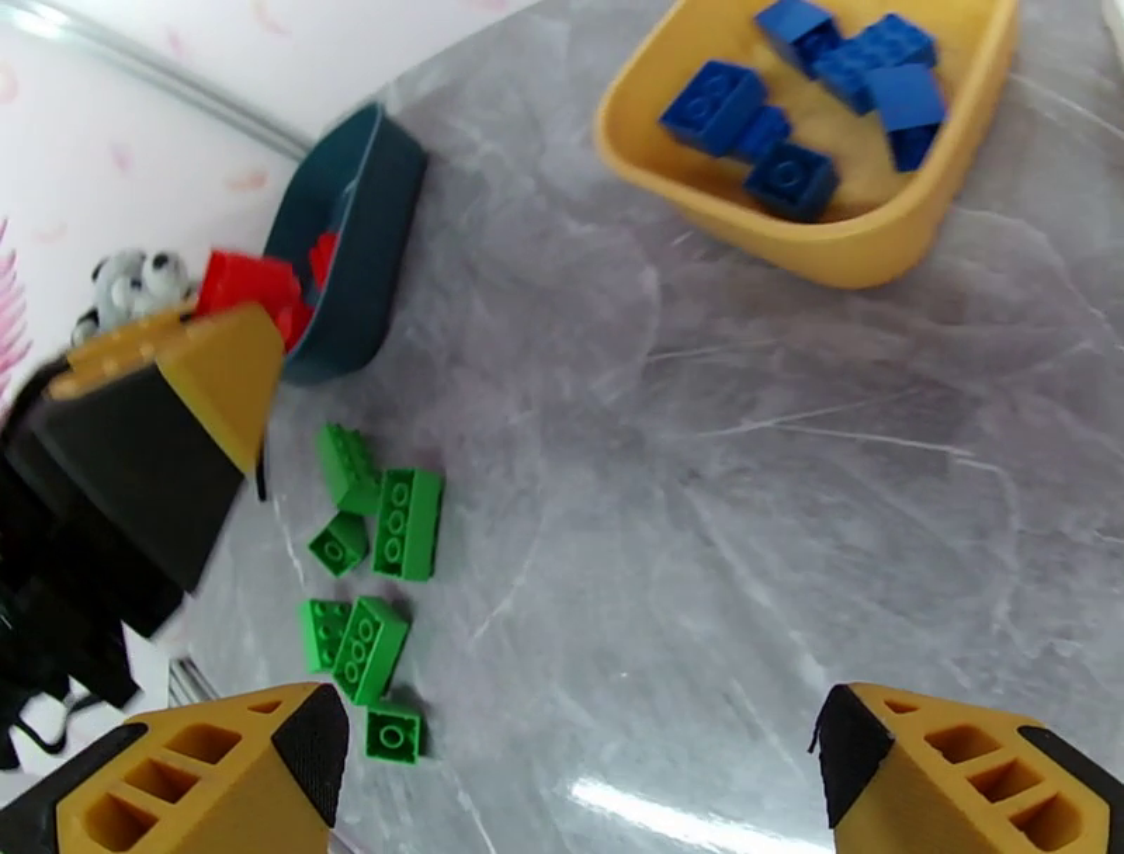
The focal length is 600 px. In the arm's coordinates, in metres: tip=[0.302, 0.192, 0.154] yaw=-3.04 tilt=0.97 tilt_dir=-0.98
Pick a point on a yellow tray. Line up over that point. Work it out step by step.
Yellow tray: at (876, 232)
Going straight down, the gripper lands at: (800, 662)
Gap right in the picture ≈ 0.059 m
Gap up in the picture ≈ 0.132 m
Picture right, in the arm's axes = (cos(yaw), sin(yaw)) = (cos(-3.04), sin(-3.04)) = (-0.995, -0.101)
Picture up, in the arm's axes = (-sin(yaw), cos(yaw)) = (0.101, -0.995)
Move = gap right × picture right + gap up × picture up = 0.059 × (-0.995, -0.101) + 0.132 × (0.101, -0.995) = (-0.045, -0.137) m
Goal = tip + move = (0.302, 0.192) + (-0.045, -0.137) = (0.257, 0.055) m
Length of the move = √((-0.045)² + (-0.137)²) = 0.144 m
Lined up already (within 0.02 m)? 0.144 ≥ 0.02, so no
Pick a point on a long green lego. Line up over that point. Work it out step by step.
Long green lego: at (322, 618)
Going straight down, the gripper lands at: (800, 662)
Gap right in the picture ≈ -0.290 m
Gap up in the picture ≈ 0.017 m
Picture right, in the arm's axes = (cos(yaw), sin(yaw)) = (cos(-3.04), sin(-3.04)) = (-0.995, -0.101)
Picture up, in the arm's axes = (-sin(yaw), cos(yaw)) = (0.101, -0.995)
Move = gap right × picture right + gap up × picture up = -0.290 × (-0.995, -0.101) + 0.017 × (0.101, -0.995) = (0.290, 0.012) m
Goal = tip + move = (0.302, 0.192) + (0.290, 0.012) = (0.592, 0.204) m
Length of the move = √(0.290² + 0.012²) = 0.290 m
Lined up already (within 0.02 m)? 0.290 ≥ 0.02, so no
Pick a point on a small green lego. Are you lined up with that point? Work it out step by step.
Small green lego: at (349, 469)
Going straight down, the gripper lands at: (800, 662)
Gap right in the picture ≈ -0.259 m
Gap up in the picture ≈ 0.113 m
Picture right, in the arm's axes = (cos(yaw), sin(yaw)) = (cos(-3.04), sin(-3.04)) = (-0.995, -0.101)
Picture up, in the arm's axes = (-sin(yaw), cos(yaw)) = (0.101, -0.995)
Move = gap right × picture right + gap up × picture up = -0.259 × (-0.995, -0.101) + 0.113 × (0.101, -0.995) = (0.269, -0.086) m
Goal = tip + move = (0.302, 0.192) + (0.269, -0.086) = (0.571, 0.106) m
Length of the move = √(0.269² + (-0.086)²) = 0.282 m
Lined up (within 0.02 m)? 0.282 ≥ 0.02, so no
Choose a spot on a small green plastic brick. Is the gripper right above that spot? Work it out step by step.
Small green plastic brick: at (412, 490)
Going straight down, the gripper lands at: (800, 662)
Gap right in the picture ≈ -0.205 m
Gap up in the picture ≈ 0.095 m
Picture right, in the arm's axes = (cos(yaw), sin(yaw)) = (cos(-3.04), sin(-3.04)) = (-0.995, -0.101)
Picture up, in the arm's axes = (-sin(yaw), cos(yaw)) = (0.101, -0.995)
Move = gap right × picture right + gap up × picture up = -0.205 × (-0.995, -0.101) + 0.095 × (0.101, -0.995) = (0.214, -0.074) m
Goal = tip + move = (0.302, 0.192) + (0.214, -0.074) = (0.516, 0.118) m
Length of the move = √(0.214² + (-0.074)²) = 0.226 m
Lined up (within 0.02 m)? 0.226 ≥ 0.02, so no
